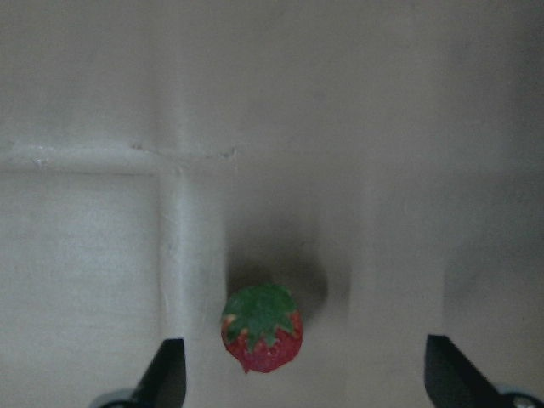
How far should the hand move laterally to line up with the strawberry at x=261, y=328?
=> 0.7in left
